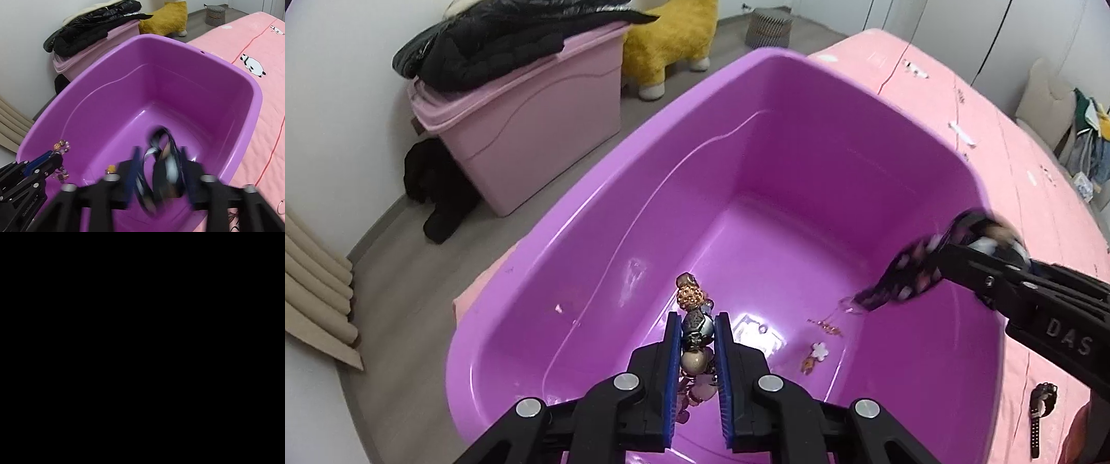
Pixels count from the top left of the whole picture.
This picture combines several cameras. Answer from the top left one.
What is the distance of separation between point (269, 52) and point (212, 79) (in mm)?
512

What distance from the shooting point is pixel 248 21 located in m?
0.547

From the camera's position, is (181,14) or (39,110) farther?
(39,110)

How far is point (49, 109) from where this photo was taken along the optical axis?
19.9 centimetres

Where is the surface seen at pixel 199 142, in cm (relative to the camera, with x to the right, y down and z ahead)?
(12.8, 6.2, 30.2)

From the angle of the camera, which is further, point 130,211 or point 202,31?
point 202,31

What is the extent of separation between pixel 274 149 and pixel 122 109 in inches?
15.67

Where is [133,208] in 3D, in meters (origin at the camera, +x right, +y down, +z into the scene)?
(-0.026, 0.200, 0.262)

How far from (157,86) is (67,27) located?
2.682 ft

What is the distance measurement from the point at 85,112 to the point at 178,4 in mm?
1443

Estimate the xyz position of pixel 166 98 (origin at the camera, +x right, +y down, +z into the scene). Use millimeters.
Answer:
(58, -43, 341)

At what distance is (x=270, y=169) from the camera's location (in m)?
0.215

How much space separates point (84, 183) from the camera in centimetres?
30.9

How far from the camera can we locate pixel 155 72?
11.70 inches

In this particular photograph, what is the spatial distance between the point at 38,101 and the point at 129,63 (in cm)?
146.5

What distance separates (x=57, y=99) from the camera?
20.4 centimetres

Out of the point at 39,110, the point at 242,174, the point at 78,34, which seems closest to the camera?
the point at 242,174

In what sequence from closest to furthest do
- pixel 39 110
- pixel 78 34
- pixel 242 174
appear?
pixel 242 174, pixel 78 34, pixel 39 110

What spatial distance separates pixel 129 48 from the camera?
24.5cm

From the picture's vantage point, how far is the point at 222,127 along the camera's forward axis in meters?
0.241

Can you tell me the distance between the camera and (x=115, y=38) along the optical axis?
2.771 feet

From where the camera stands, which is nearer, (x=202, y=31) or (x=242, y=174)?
(x=242, y=174)

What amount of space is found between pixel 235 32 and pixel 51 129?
2.549ft
